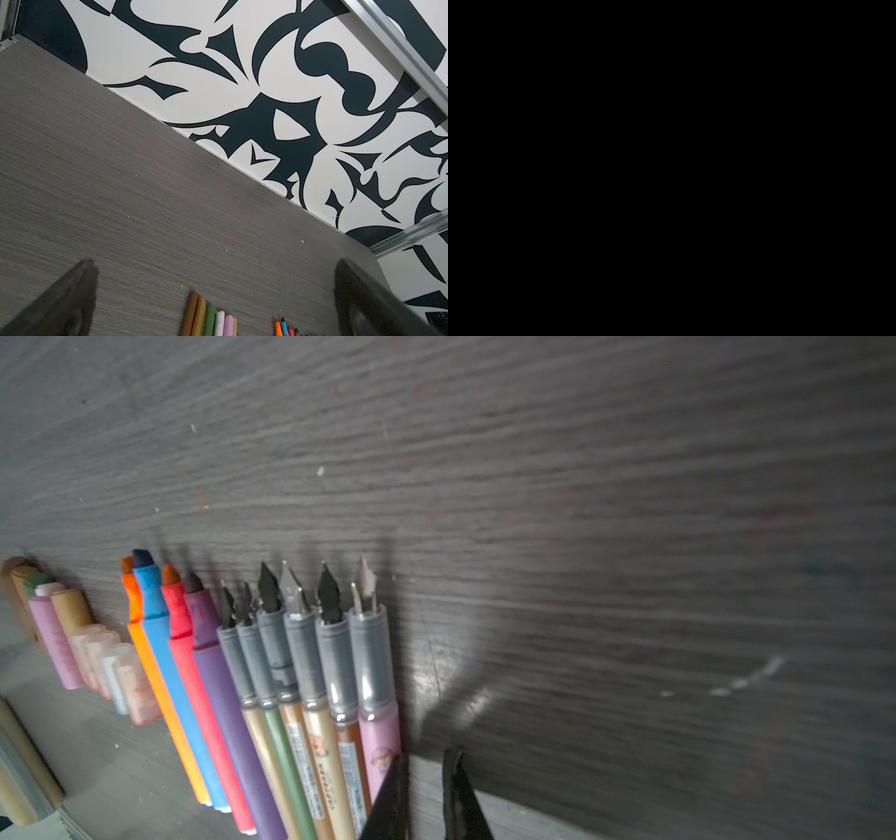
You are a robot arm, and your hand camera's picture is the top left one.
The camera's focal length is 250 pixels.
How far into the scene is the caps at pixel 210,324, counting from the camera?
Looks like 0.332 meters.
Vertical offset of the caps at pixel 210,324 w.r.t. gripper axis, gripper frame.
Estimate: 0.276 meters down.
